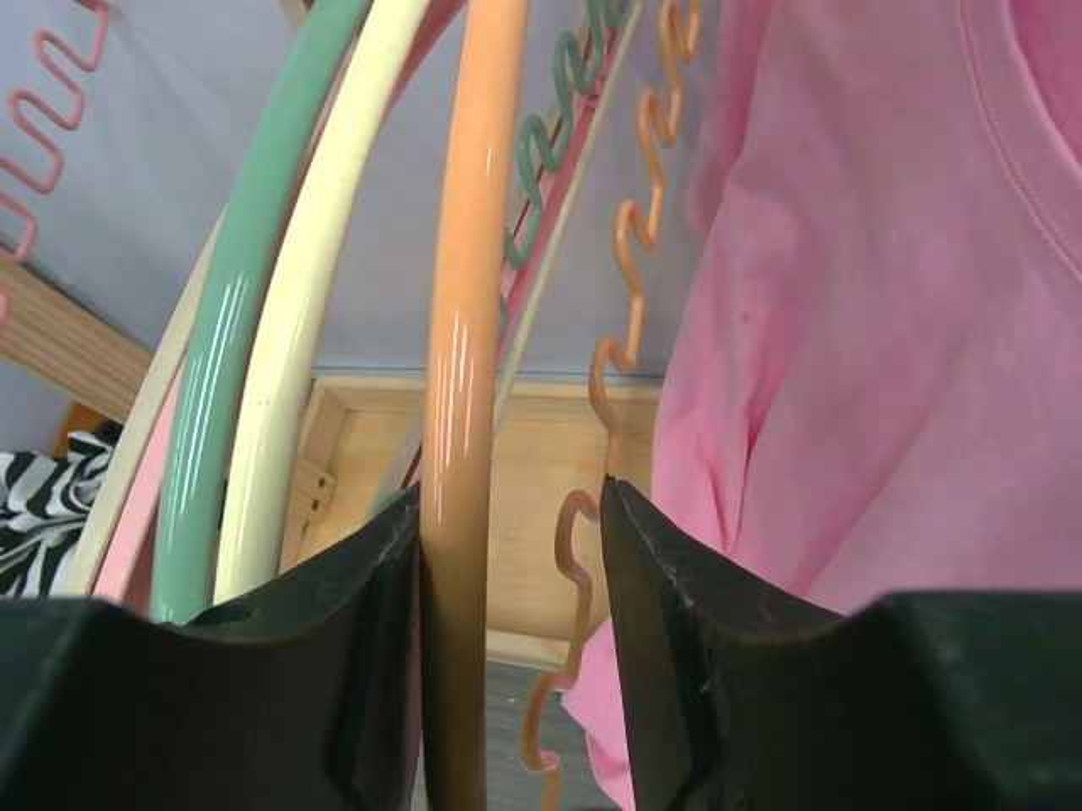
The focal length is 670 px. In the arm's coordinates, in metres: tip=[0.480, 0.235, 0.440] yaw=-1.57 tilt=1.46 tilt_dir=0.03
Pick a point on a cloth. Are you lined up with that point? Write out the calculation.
Cloth: pixel (869, 431)
Where the gripper would land if lowered vertically: (522, 492)
Gap right in the picture ~ 0.119 m
Gap up in the picture ~ 0.086 m
Picture right, in the arm's axes = (cos(yaw), sin(yaw)) = (cos(-1.57), sin(-1.57)) = (0.001, -1.000)
Picture up, in the arm's axes = (-sin(yaw), cos(yaw)) = (1.000, 0.001)
Move = gap right * picture right + gap up * picture up = 0.119 * (0.001, -1.000) + 0.086 * (1.000, 0.001) = (0.086, -0.119) m
Goal = tip + move = (0.480, 0.235) + (0.086, -0.119) = (0.566, 0.116) m
Length of the move = sqrt(0.086**2 + (-0.119)**2) = 0.147 m
Lined up (within 0.02 m)? 0.147 >= 0.02, so no
